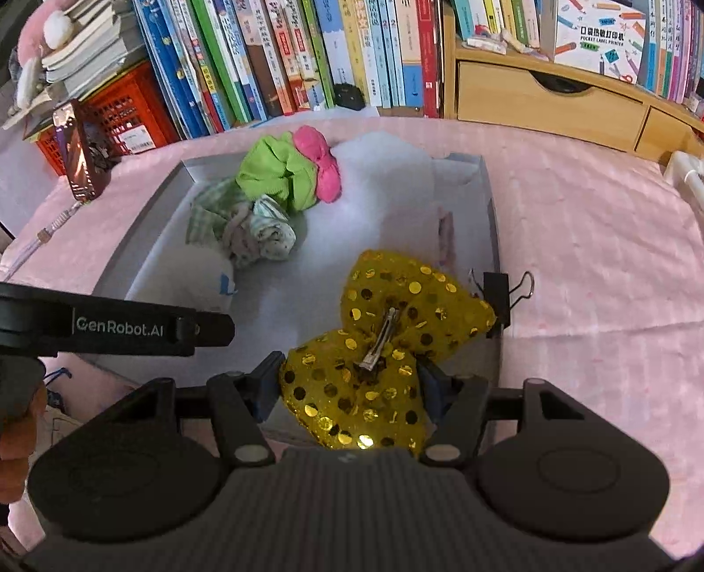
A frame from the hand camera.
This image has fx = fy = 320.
Q: In terms of distance to the camera, which is greater: the pink cloth seen at [594, 263] or the yellow sequin bow seen at [387, 338]?
A: The pink cloth.
Q: How far back from the lens is the spot at [507, 79]? Use meters.
A: Approximately 0.262m.
Q: How far is the spot at [124, 359] from where the picture was taken? Use meters.
A: Approximately 0.215m.
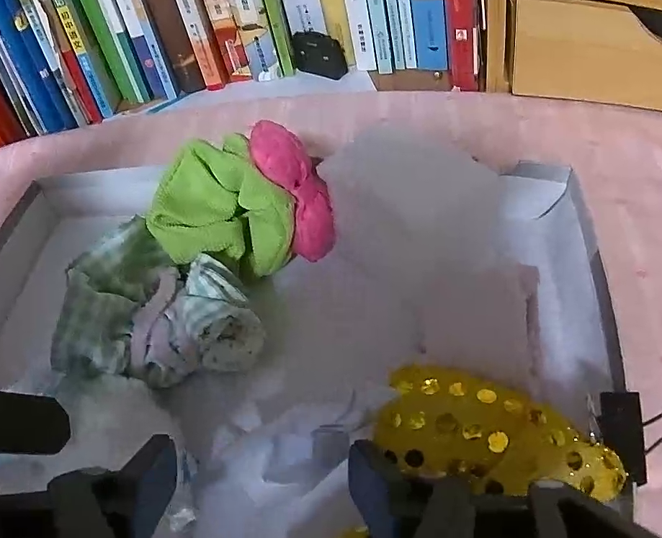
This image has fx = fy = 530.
Q: In terms of distance to the camera, which is greater: the yellow sequined cloth seen at [482, 428] or the spot at [382, 114]?
A: The spot at [382, 114].
Q: How far back from the lens is the black binder clip seen at [627, 436]? Use meters.
A: Approximately 0.150m.
Q: How far is the spot at [390, 87] from where the picture was taken? Use meters.
A: Approximately 0.369m.
